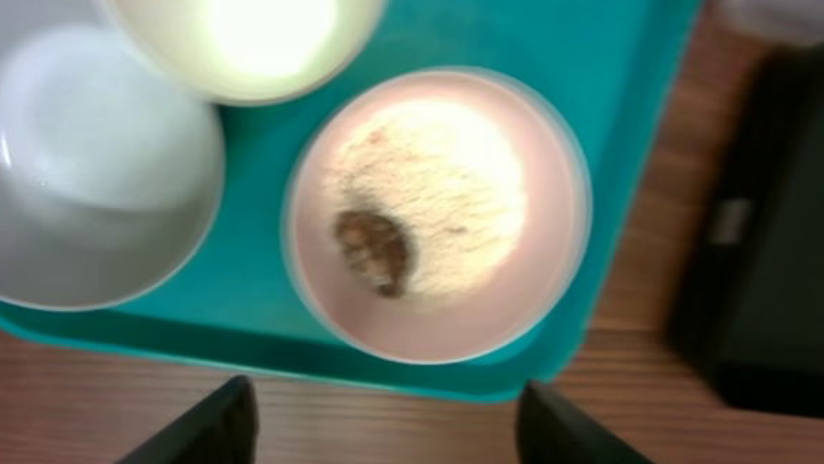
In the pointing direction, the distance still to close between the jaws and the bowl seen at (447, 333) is 12.2 centimetres.
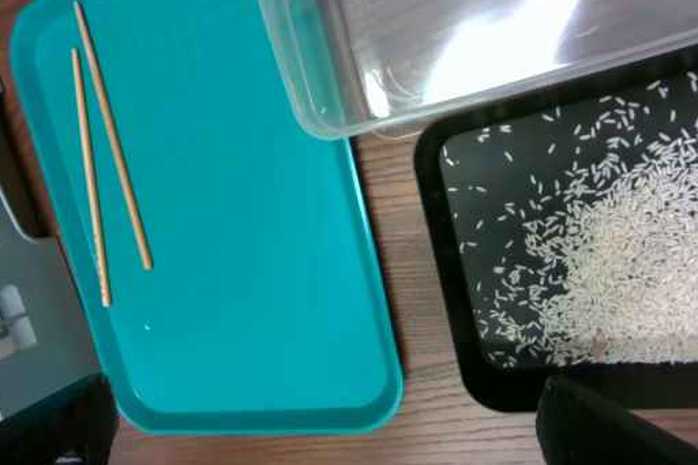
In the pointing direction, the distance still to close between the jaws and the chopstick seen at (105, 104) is 33.3 centimetres.
